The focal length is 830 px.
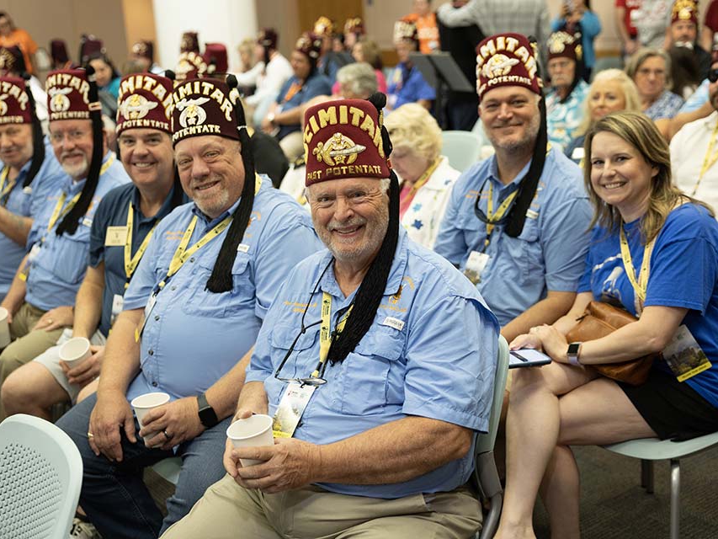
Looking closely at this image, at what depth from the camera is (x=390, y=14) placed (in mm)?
13936

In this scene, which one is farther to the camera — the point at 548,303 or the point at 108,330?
the point at 108,330

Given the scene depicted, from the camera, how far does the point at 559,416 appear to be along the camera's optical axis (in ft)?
7.97

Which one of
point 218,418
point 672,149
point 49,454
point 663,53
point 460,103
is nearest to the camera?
point 49,454

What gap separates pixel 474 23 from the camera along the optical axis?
726 cm

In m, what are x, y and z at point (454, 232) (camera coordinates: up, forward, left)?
(0.14, 3.17, -0.36)

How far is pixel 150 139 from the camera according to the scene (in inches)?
128

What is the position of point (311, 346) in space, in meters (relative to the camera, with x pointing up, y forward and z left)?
(-0.20, 2.15, 0.12)

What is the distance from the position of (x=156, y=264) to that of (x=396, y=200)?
112 cm

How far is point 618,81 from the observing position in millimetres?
4629

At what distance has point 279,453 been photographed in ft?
6.04

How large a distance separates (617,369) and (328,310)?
0.89 meters

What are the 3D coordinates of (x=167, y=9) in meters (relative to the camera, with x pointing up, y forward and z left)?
(3.00, 9.52, 2.22)

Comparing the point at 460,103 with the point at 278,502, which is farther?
the point at 460,103

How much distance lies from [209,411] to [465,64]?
5704 mm

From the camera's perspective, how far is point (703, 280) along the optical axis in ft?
7.62

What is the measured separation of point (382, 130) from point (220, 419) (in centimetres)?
103

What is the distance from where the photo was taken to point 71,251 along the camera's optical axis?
370 centimetres

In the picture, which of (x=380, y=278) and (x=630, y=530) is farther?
(x=630, y=530)

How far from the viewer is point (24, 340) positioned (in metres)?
3.54

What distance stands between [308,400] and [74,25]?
17.7 m

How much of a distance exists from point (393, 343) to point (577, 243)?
1.09 m

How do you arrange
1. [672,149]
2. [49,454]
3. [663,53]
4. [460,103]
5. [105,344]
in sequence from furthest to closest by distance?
[460,103] → [663,53] → [672,149] → [105,344] → [49,454]
